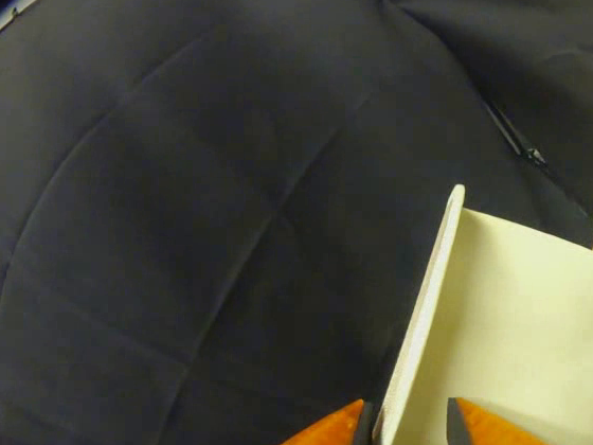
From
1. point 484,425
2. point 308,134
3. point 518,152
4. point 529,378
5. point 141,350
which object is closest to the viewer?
point 484,425

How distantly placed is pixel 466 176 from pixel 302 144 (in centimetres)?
38.1

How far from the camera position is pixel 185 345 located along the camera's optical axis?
1.725 feet

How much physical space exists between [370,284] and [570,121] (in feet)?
2.17

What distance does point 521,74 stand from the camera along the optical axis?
2.009ft

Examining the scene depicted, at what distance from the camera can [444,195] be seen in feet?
2.26

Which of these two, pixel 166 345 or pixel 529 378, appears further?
pixel 166 345

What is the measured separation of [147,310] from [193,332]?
86mm

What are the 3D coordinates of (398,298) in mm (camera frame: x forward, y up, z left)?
(661, -175, -202)

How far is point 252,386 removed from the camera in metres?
0.56

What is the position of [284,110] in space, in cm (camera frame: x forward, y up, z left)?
(58.8, 22.4, 3.3)

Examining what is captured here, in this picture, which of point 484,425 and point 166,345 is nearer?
point 484,425

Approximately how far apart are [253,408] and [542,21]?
1033mm

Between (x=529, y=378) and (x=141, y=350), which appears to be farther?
(x=141, y=350)

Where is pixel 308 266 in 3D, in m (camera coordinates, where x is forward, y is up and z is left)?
(0.606, -0.087, -0.020)

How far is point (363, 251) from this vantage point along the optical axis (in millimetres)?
639

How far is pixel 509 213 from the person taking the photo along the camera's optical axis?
74.9 cm

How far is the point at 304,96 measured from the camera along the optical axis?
59.7 centimetres

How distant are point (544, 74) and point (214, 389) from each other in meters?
0.99

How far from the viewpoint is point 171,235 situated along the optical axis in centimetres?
52.6

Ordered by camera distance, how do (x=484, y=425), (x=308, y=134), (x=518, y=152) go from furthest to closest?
(x=518, y=152)
(x=308, y=134)
(x=484, y=425)

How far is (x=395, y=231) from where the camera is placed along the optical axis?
0.66 metres

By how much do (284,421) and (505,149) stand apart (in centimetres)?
87.7
